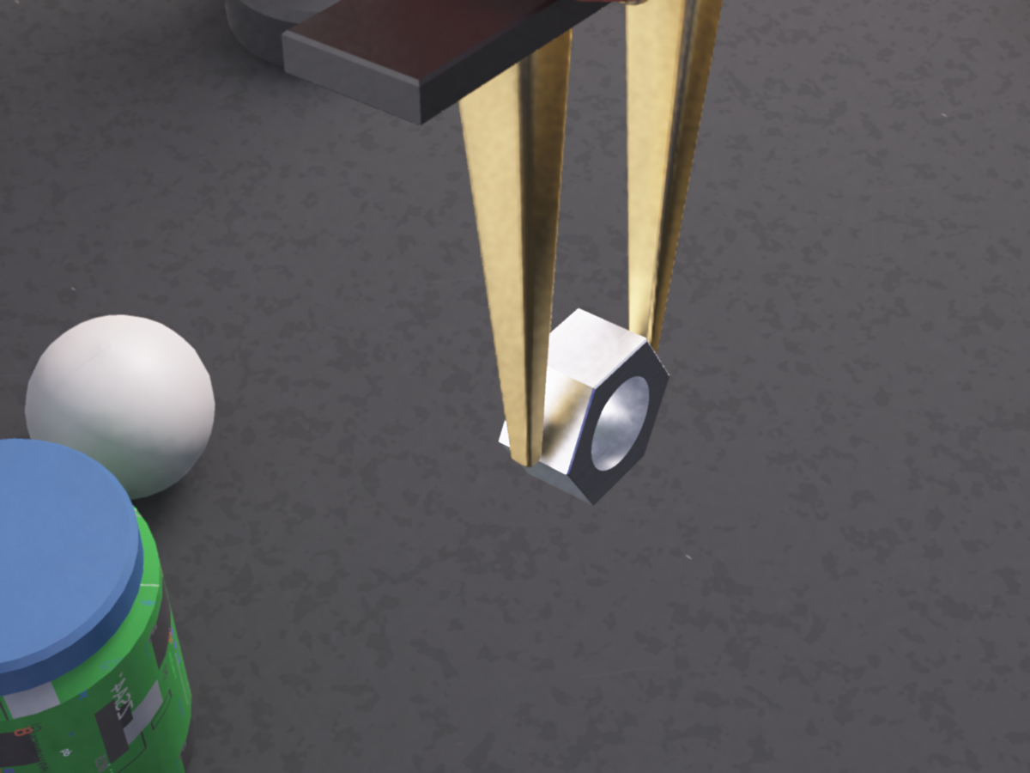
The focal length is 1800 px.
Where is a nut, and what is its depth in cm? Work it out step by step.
Location: (581, 399)
Endpoints: (565, 491), (619, 326)
Apparent size = √((619 − 565)² + (491 − 326)²) = 174 px
Real size ≈ 2.8 cm
Depth = focal length × real size / apparent size = 1800 × 2.8 / 174 = 29.0 cm
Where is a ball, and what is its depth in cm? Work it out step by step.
Location: (124, 400)
Endpoints: (45, 350), (204, 447)
Apparent size = √((204 − 45)² + (447 − 350)²) = 186 px
Real size ≈ 6.5 cm
Depth = focal length × real size / apparent size = 1800 × 6.5 / 186 = 62.9 cm
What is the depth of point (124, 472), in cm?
62.8
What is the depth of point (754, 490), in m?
0.673
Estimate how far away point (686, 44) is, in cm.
26.5
